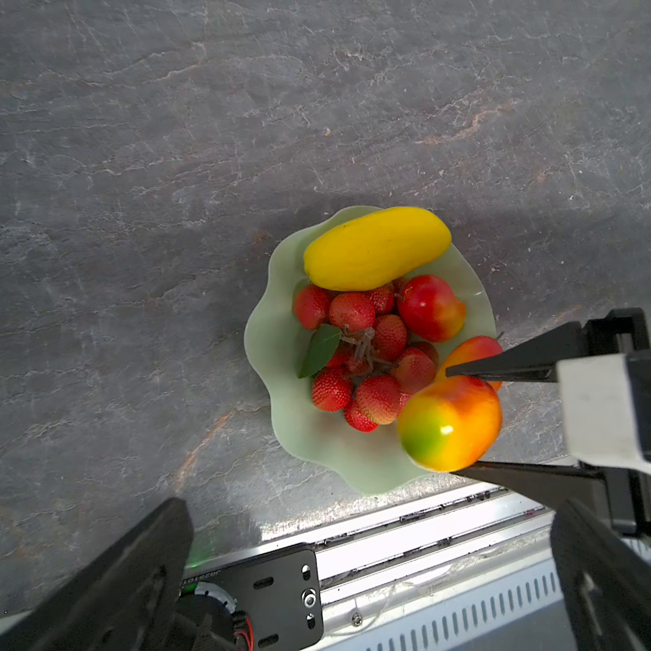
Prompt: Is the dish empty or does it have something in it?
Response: The dish is filled with several pieces of fruit.

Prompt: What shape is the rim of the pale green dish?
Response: Roughly round with a wavy, scalloped edge

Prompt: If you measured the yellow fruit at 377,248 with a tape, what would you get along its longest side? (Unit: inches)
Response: approx. 5 inches

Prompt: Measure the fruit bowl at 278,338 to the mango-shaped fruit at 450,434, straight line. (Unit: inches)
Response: approx. 7 inches

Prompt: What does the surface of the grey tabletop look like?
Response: It has a stone-like pattern with pale and rusty brown veins.

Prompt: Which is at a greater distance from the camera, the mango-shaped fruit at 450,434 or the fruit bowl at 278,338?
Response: the fruit bowl

